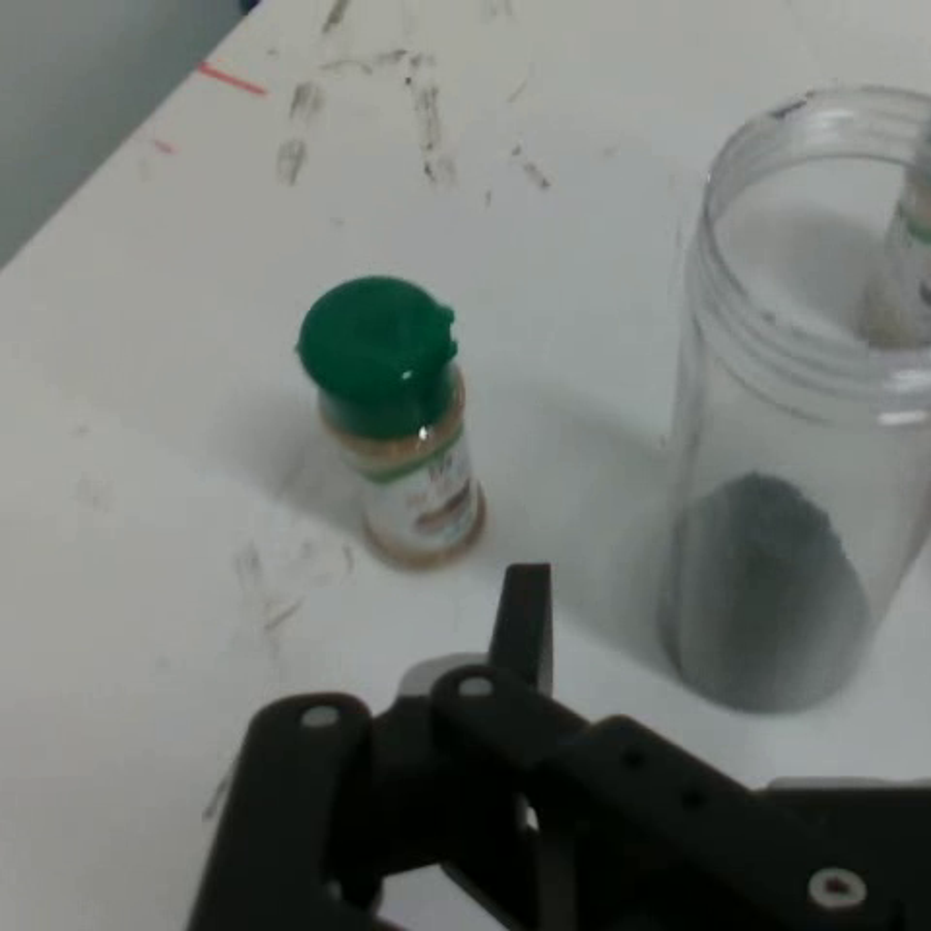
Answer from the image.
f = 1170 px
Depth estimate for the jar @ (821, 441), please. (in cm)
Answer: 20.5 cm
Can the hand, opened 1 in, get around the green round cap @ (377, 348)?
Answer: no
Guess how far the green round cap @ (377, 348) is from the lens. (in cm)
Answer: 28.2 cm
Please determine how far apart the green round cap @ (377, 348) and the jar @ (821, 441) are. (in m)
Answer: 0.124 m
